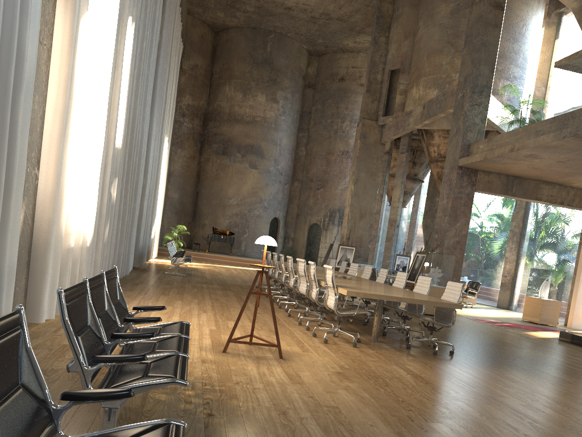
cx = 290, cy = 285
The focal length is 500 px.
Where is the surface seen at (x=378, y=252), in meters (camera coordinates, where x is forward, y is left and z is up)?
(28.18, -4.92, 1.87)

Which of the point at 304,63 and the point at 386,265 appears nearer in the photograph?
the point at 386,265

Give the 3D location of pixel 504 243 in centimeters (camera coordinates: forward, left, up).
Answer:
(3601, -1539, 305)

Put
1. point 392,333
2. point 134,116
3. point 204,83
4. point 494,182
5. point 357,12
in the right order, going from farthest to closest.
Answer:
point 204,83 > point 357,12 > point 494,182 > point 134,116 > point 392,333

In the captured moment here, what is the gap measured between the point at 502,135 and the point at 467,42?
336cm

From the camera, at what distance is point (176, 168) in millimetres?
24846

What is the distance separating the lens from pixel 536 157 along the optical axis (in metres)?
10.9

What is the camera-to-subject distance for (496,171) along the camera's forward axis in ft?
42.5

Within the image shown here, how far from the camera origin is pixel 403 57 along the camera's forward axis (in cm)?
1872

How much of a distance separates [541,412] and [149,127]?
11842 millimetres

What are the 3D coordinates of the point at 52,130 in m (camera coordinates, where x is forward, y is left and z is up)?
(4.92, 2.35, 1.54)

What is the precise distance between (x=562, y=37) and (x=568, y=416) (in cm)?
3973

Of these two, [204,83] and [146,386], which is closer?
[146,386]

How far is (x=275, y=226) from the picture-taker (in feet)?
87.5

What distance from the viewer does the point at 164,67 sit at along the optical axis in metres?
13.9

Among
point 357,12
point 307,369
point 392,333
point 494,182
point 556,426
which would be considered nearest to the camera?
point 556,426

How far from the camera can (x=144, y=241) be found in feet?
47.6

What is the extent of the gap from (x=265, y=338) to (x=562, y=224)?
39673 millimetres

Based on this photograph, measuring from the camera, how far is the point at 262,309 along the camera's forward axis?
916 cm

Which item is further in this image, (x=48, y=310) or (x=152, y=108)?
(x=152, y=108)

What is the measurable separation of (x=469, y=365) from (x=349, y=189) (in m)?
14.2

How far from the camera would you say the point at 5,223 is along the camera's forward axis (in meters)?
3.75

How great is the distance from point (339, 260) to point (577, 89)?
1456 cm
